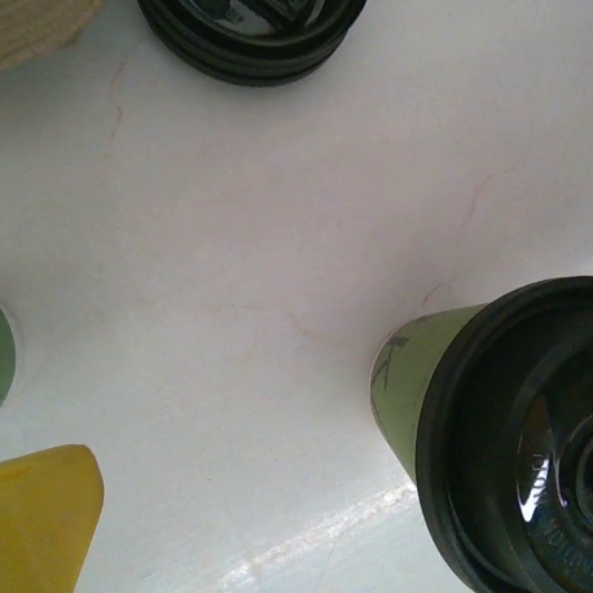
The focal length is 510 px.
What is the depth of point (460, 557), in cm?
11.1
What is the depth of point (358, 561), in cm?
22.5
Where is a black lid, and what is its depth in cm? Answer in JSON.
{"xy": [254, 29], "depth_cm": 19.7}
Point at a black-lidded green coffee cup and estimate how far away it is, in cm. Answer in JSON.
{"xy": [506, 399], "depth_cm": 11.0}
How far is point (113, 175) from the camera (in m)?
0.210
